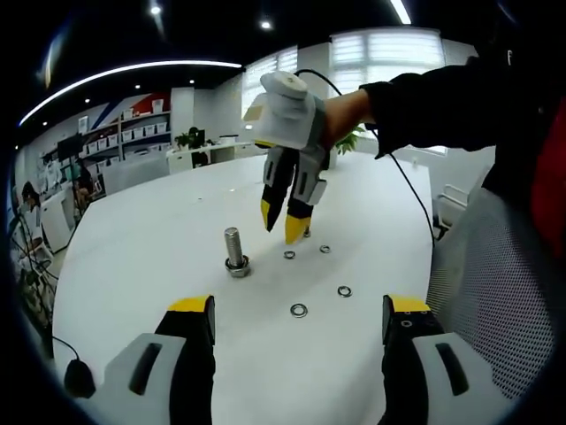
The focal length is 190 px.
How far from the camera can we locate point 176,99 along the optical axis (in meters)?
3.136

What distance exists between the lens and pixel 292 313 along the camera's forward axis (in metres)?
0.191

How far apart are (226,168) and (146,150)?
353.6cm

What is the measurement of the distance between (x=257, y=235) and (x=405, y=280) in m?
0.262

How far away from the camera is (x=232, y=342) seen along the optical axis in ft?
0.496

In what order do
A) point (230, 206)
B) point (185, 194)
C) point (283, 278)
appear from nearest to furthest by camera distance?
1. point (283, 278)
2. point (230, 206)
3. point (185, 194)

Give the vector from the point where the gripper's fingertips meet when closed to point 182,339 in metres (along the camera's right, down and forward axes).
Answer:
(-0.054, -0.003, -0.055)

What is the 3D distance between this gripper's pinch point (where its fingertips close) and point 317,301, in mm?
104

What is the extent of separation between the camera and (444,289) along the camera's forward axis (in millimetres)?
206

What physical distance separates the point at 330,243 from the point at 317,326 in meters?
0.167

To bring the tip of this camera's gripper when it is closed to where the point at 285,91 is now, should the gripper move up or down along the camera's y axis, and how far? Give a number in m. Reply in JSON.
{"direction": "up", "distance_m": 0.160}

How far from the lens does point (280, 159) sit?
23.3cm

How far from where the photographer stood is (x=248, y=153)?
3.243 metres

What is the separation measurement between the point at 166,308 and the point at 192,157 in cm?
284.3

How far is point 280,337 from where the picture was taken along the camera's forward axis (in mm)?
162

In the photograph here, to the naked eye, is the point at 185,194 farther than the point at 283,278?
Yes

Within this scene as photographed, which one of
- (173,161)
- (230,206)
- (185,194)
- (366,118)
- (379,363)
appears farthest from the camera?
(173,161)

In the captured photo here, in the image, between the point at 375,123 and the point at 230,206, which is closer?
the point at 375,123

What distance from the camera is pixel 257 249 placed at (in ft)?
0.994

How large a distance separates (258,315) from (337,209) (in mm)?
339

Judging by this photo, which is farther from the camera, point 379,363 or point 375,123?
point 375,123

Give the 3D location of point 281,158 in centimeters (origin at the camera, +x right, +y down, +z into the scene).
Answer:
(-1.6, -7.5, 23.1)

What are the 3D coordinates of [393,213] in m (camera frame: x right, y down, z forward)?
(0.266, -0.008, 0.450)

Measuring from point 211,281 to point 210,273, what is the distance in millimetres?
17

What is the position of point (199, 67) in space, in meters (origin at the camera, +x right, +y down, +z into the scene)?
(-2.231, -3.520, 2.955)

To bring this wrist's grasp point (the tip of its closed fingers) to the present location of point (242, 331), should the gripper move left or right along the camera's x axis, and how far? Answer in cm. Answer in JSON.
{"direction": "left", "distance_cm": 5.7}

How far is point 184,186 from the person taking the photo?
647 millimetres
